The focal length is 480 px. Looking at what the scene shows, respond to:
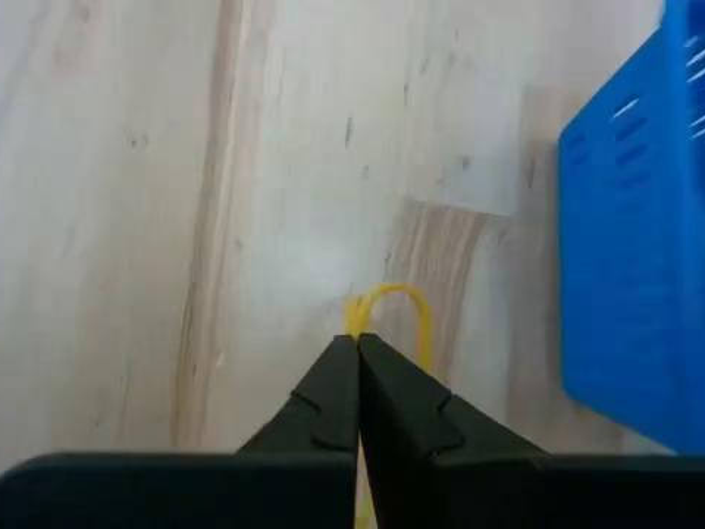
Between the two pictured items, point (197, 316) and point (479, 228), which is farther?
point (479, 228)

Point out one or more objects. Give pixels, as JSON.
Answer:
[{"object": "thin yellow rubber band", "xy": [394, 306]}]

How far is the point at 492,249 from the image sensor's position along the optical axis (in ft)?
0.48

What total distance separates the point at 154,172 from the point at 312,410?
0.278ft

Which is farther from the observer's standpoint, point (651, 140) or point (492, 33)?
point (492, 33)

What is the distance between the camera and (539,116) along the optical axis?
6.17 inches

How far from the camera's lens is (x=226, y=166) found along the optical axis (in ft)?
0.42

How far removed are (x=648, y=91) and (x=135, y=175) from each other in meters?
0.13

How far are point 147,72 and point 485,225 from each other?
0.11m

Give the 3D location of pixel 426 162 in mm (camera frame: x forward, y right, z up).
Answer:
(144, 22, 30)

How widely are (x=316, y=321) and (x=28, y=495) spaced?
9.6cm

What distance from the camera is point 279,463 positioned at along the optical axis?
35 mm

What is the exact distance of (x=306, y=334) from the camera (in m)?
0.13

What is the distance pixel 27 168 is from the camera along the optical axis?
115 mm

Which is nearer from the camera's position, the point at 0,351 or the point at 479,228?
the point at 0,351

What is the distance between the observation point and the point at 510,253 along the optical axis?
0.15 metres

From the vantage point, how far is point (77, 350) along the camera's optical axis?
112 millimetres

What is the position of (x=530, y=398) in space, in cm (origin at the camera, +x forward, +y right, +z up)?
(14.8, 5.4, -4.1)
